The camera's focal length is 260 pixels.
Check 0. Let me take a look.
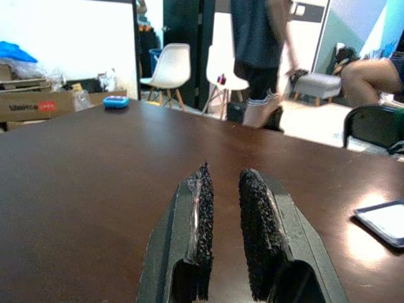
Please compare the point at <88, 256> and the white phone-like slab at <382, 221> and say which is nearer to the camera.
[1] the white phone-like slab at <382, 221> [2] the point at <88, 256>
[2]
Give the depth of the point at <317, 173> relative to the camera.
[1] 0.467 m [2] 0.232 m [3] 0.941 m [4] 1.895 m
[1]
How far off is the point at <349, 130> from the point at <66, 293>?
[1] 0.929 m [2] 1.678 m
[1]
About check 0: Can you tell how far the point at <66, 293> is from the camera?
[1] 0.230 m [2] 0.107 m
[1]
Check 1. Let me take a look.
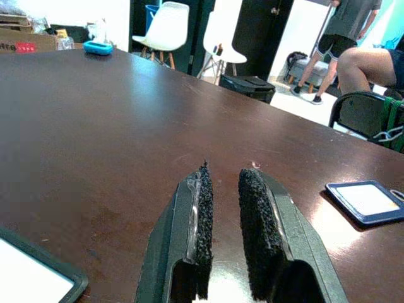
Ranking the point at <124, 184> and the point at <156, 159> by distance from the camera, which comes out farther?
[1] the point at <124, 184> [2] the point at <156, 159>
[2]
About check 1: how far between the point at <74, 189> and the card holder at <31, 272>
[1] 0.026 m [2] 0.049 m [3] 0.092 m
[3]
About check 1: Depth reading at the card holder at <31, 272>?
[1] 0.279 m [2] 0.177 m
[2]
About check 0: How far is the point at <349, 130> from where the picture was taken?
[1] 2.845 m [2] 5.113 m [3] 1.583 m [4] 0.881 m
[4]
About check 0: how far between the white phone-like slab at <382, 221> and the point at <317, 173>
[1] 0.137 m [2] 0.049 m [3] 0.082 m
[1]
